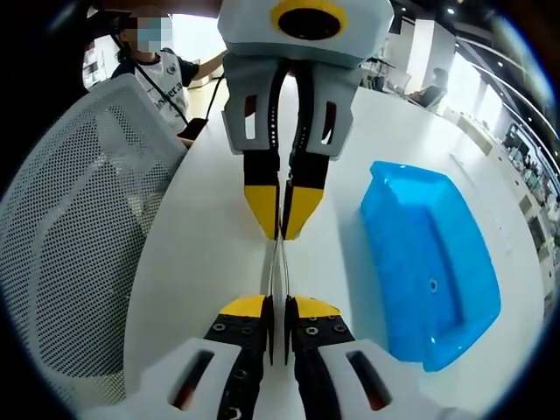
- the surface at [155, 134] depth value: 185 mm
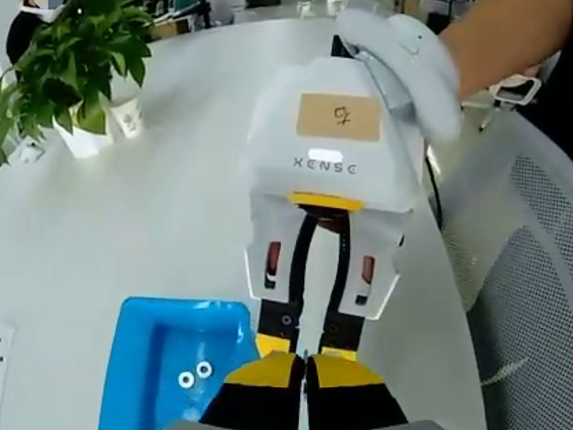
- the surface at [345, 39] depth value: 95 mm
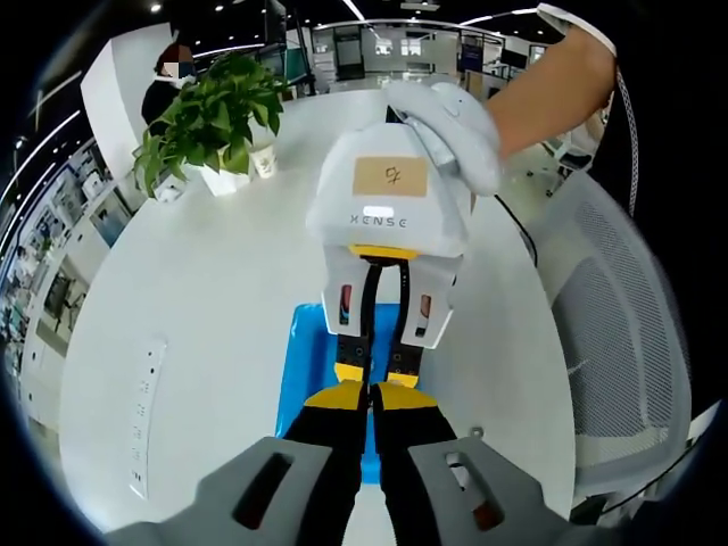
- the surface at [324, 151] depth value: 581 mm
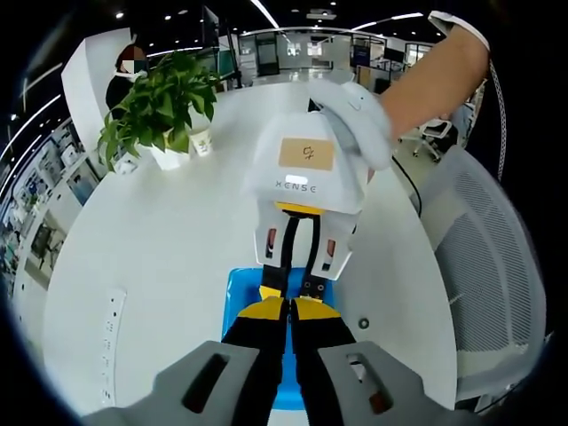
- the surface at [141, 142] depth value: 313 mm
